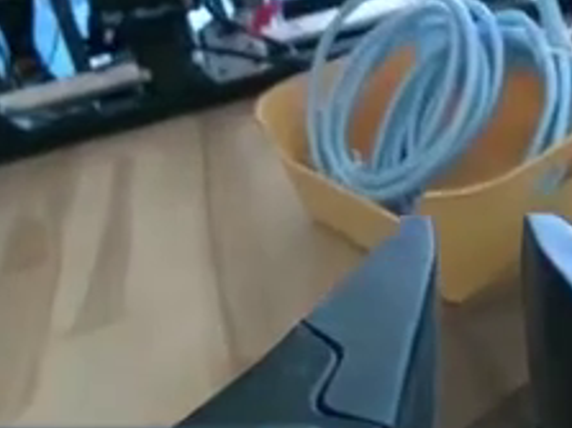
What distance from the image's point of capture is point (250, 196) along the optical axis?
0.590 meters

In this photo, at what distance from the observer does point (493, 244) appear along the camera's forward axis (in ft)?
1.281

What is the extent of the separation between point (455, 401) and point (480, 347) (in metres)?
0.035

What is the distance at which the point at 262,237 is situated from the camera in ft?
1.763

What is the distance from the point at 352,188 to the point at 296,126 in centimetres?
7.0

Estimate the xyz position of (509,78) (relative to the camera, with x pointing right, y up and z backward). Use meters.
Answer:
(0.122, 0.074, -0.444)

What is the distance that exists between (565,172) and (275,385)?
355mm

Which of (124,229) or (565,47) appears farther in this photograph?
(124,229)

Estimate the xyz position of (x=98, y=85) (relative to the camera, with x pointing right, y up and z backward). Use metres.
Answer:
(-0.172, 0.122, -0.812)

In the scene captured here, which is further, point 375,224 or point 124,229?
point 124,229

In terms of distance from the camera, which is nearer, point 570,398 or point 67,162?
point 570,398

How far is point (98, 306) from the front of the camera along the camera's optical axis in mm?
516

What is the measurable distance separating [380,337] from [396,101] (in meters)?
0.438

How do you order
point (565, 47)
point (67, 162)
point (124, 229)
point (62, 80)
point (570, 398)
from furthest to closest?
point (62, 80) > point (67, 162) > point (124, 229) > point (565, 47) > point (570, 398)

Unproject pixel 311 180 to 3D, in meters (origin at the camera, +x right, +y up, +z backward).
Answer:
(0.016, 0.020, -0.485)

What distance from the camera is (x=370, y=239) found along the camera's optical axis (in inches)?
18.51

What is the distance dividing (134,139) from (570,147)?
1.423 feet

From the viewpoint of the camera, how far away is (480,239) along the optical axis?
1.270 feet

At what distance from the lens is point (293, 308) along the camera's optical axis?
0.464m

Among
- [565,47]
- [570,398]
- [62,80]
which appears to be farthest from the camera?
[62,80]

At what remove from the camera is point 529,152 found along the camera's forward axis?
0.394 metres

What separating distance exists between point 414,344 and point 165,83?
0.700 meters

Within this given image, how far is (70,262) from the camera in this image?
572 millimetres
